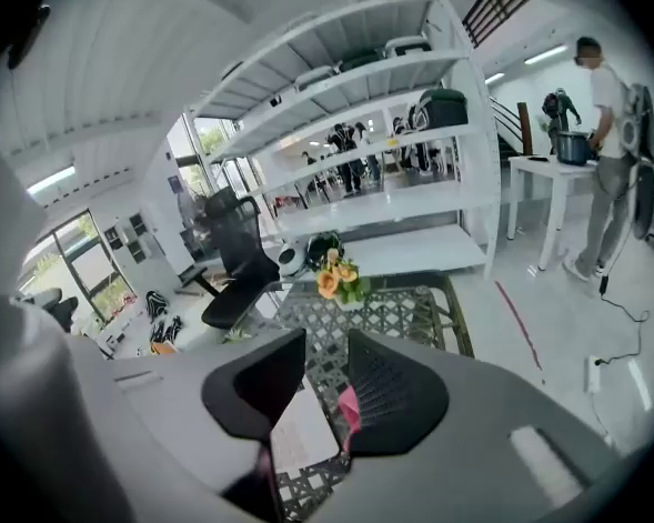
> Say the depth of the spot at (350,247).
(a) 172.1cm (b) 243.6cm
(a) 172.1cm
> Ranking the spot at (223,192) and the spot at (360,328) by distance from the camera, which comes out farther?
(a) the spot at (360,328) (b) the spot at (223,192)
(b) the spot at (223,192)
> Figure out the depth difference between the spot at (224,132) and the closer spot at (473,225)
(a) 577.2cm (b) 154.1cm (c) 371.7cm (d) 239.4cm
(c) 371.7cm
